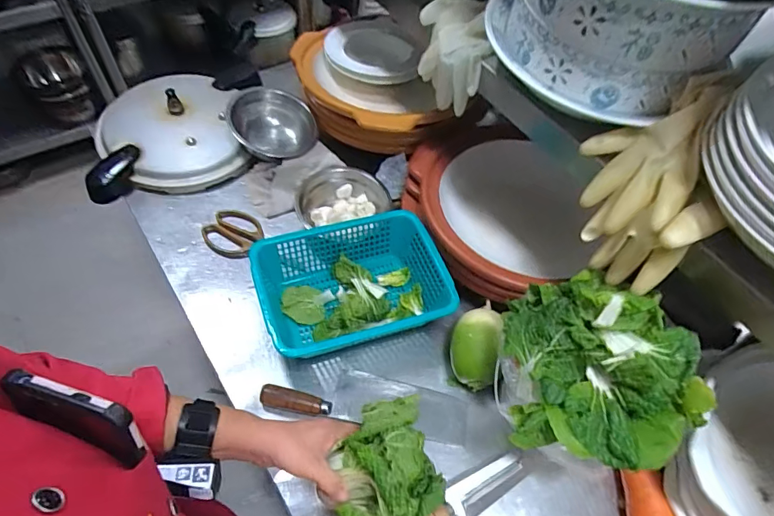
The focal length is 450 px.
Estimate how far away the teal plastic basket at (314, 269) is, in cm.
73.9
